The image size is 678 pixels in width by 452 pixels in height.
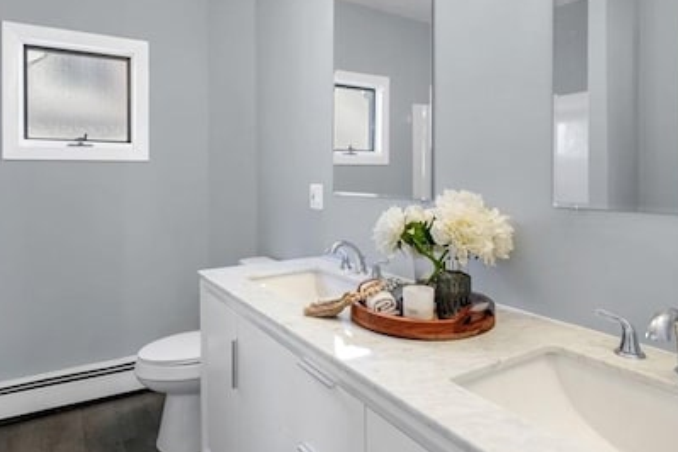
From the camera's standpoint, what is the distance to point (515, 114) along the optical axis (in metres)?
1.21

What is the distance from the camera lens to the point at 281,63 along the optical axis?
7.77ft

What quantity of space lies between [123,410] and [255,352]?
1.61 meters

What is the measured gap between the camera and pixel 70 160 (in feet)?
8.04

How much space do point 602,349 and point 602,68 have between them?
0.60 metres

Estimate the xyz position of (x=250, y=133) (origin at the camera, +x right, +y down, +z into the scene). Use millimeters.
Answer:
(-519, -548, 2694)

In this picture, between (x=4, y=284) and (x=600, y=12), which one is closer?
(x=600, y=12)

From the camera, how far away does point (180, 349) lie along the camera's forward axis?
6.87 ft

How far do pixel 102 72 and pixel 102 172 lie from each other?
1.89ft

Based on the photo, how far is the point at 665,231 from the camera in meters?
0.94

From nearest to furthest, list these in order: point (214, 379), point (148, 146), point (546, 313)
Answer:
point (546, 313) → point (214, 379) → point (148, 146)

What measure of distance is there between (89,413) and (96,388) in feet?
0.47

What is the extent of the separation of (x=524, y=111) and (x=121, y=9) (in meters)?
2.33

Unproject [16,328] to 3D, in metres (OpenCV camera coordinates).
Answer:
(-1.64, 0.52, 2.37)

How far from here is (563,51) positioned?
109cm

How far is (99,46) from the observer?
8.11 ft

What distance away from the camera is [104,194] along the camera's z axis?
100 inches

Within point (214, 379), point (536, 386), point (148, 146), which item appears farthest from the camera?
point (148, 146)

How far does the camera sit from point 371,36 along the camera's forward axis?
173cm

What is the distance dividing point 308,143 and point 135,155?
1.11 m

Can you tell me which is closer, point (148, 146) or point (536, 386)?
point (536, 386)

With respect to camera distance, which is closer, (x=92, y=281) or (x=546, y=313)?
(x=546, y=313)

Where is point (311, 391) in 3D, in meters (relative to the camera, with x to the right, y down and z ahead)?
(-0.06, 0.36, 1.04)
